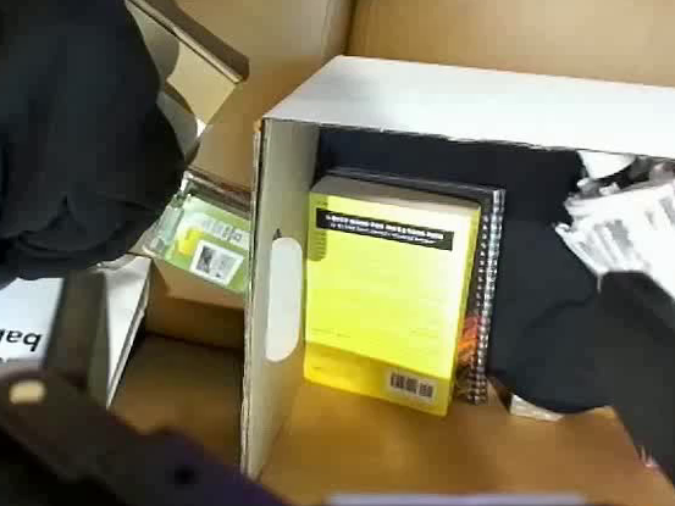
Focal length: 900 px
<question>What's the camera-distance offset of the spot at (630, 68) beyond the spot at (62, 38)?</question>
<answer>14.0 cm behind.</answer>
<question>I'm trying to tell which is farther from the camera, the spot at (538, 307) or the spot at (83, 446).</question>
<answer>The spot at (538, 307) lies farther out.</answer>
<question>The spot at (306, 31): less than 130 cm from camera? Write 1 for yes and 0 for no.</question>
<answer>1</answer>
